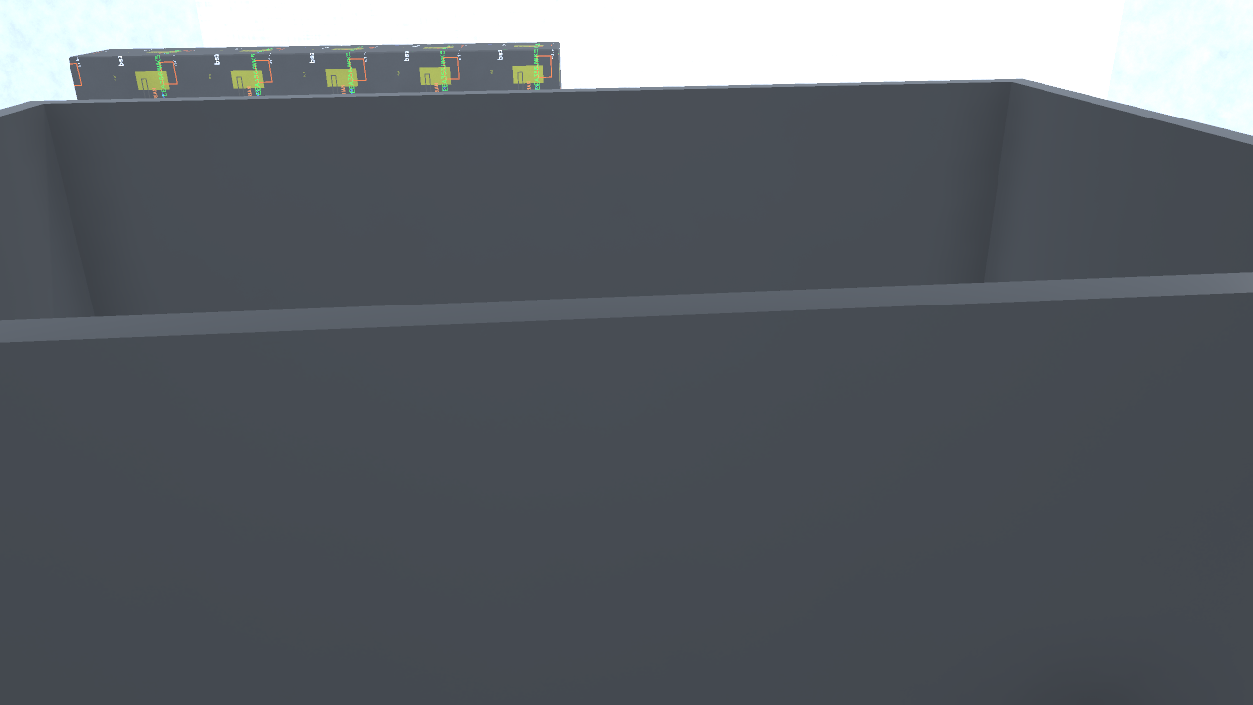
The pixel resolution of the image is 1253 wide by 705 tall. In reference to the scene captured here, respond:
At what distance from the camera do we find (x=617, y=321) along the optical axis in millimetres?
209

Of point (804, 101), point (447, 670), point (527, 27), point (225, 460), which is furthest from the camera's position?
point (527, 27)

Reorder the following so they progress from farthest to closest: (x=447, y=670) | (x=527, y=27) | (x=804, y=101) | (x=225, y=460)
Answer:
(x=527, y=27) → (x=804, y=101) → (x=447, y=670) → (x=225, y=460)

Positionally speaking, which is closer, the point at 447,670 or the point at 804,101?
the point at 447,670

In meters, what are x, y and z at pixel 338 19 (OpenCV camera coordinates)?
(-0.259, -0.299, 0.852)

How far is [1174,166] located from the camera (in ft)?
1.430

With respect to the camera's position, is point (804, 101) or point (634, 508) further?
point (804, 101)

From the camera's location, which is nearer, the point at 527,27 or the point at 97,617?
the point at 97,617

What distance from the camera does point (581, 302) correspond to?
0.219 meters

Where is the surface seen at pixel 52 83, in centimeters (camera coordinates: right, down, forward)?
(-203.1, -95.0, 335.7)

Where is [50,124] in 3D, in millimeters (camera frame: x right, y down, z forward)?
(-332, -131, 547)

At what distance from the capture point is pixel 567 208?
1.939ft

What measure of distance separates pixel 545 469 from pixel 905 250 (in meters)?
0.457

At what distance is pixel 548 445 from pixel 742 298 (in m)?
0.056

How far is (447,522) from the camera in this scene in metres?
0.225

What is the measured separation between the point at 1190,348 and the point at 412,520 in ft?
0.617

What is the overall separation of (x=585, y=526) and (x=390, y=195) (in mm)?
399

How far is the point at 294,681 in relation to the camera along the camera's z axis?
0.783 feet

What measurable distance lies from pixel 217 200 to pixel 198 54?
103 millimetres

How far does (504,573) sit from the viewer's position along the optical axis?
0.232 meters

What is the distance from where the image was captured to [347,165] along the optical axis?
1.869 feet

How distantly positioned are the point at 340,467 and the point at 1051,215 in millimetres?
462

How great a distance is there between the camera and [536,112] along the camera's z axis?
56.7cm
